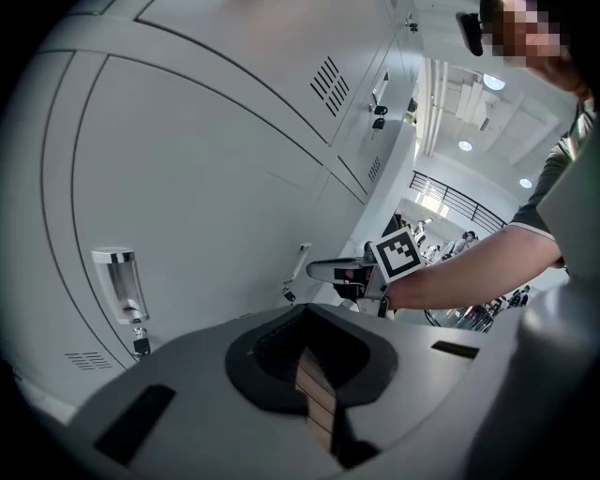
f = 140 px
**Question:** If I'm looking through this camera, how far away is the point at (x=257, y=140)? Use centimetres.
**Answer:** 12.1 centimeters

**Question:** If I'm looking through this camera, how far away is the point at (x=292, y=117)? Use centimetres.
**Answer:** 13.0 centimeters

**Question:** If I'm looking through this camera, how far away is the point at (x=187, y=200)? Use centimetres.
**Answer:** 10.4 centimeters

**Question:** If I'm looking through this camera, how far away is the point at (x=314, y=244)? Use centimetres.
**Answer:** 32.5 centimeters

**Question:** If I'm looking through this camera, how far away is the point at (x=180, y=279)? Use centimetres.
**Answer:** 13.0 centimeters

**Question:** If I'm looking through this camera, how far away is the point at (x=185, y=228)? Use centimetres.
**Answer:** 11.3 centimeters

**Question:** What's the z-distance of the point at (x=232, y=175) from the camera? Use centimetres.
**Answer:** 12.3 centimeters

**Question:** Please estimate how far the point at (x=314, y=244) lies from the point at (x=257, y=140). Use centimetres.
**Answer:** 24.4 centimeters

